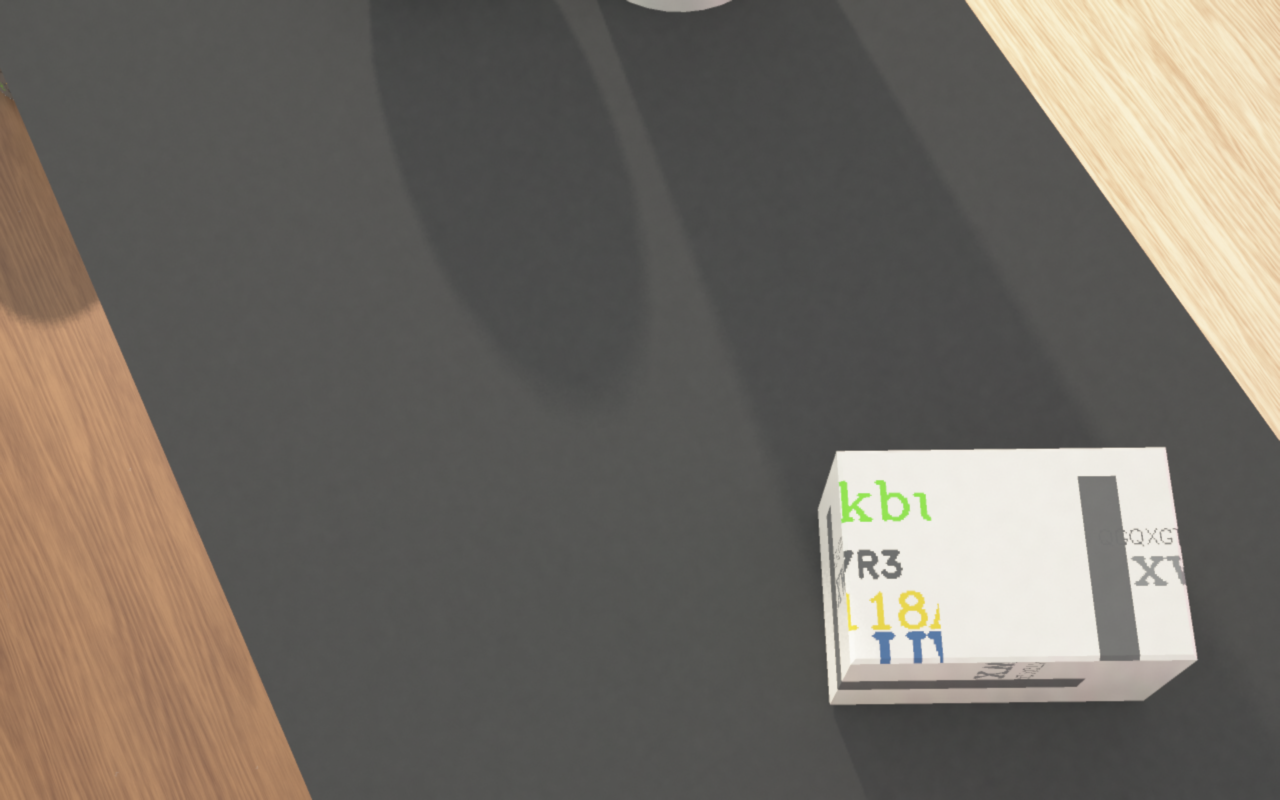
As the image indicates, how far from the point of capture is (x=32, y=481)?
0.858m

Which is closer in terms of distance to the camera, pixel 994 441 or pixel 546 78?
pixel 994 441

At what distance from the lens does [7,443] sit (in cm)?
86.7

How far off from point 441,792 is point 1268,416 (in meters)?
1.437

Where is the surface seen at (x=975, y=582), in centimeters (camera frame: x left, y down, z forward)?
(-6.0, 3.2, 28.8)

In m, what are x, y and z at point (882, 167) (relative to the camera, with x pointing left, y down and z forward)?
(-0.054, -0.052, 0.361)

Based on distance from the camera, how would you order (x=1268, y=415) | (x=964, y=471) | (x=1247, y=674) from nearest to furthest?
(x=964, y=471)
(x=1247, y=674)
(x=1268, y=415)

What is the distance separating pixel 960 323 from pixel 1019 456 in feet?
0.181

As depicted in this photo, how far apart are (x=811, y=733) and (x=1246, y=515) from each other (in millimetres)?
101

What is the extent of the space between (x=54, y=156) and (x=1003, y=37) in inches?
60.25

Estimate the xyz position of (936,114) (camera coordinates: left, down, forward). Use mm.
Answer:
(-67, -65, 366)

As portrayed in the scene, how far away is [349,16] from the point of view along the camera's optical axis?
0.376 m

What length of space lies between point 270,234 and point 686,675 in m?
0.133

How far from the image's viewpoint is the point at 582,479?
13.06 inches

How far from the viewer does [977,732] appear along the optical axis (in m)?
0.312

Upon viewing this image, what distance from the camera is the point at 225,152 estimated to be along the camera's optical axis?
362 mm

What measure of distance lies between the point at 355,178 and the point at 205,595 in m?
0.524

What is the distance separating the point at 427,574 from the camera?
1.062 ft

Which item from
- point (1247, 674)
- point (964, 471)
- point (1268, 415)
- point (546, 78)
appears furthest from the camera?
point (1268, 415)

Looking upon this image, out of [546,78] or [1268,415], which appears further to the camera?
[1268,415]

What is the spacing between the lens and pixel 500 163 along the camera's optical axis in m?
0.361

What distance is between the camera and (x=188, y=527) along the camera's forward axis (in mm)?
849

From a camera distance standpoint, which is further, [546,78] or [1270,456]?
[546,78]
